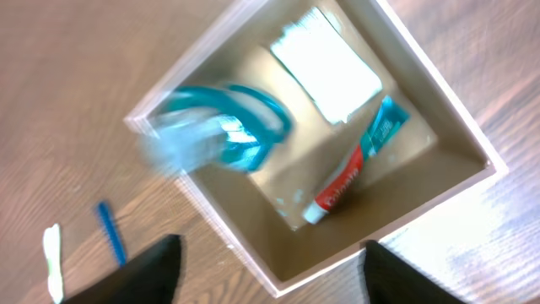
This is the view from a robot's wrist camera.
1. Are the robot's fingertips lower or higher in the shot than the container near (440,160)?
lower
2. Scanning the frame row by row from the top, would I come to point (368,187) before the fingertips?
yes
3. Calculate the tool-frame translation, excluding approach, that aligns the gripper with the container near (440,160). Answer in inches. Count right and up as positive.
5.7, -1.4
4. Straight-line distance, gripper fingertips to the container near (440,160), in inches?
8.0
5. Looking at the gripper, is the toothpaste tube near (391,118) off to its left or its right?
right
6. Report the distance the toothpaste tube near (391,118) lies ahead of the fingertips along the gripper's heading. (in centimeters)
18.0
